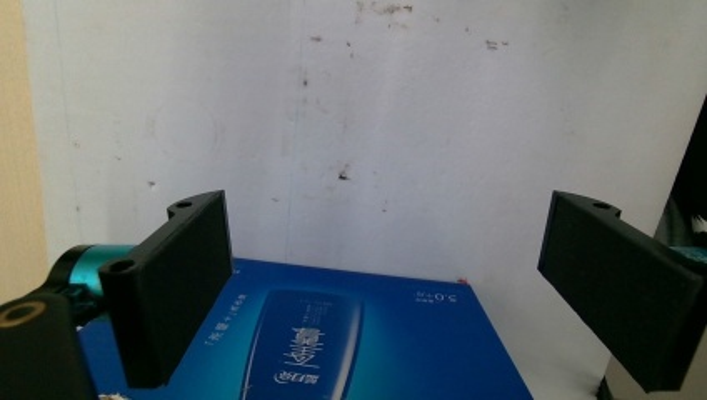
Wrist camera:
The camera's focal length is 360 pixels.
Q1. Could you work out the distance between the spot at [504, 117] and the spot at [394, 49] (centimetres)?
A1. 9.8

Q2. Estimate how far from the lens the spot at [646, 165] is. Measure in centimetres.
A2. 28.4

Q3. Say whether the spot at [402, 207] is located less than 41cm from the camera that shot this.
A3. yes

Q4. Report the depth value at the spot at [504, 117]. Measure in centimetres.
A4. 27.6

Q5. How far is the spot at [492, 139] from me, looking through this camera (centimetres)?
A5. 28.1

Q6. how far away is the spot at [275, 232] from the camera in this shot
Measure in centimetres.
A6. 30.3

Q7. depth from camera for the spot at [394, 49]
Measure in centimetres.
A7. 26.5

